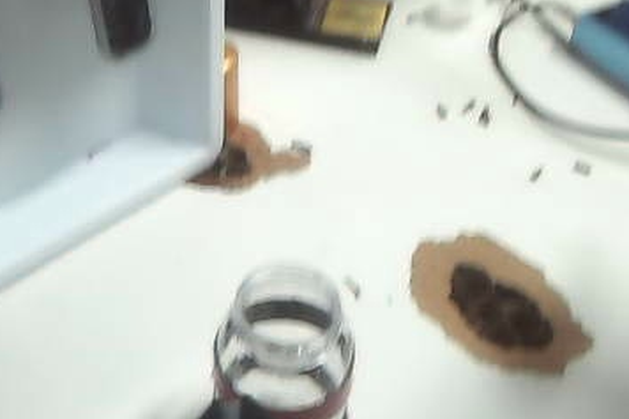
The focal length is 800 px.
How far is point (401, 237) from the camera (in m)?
0.54
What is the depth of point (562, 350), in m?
0.48
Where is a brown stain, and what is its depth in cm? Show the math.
Location: (435, 259)
Edges: (419, 247), (569, 360)
Apparent span = sqrt((569 - 419)^2 + (360 - 247)^2) = 188 px
Real span: about 11.3 cm
Distance from the camera = focal length * real span / apparent span = 800 * 11.3 / 188 = 48.1 cm
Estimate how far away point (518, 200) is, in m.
0.56
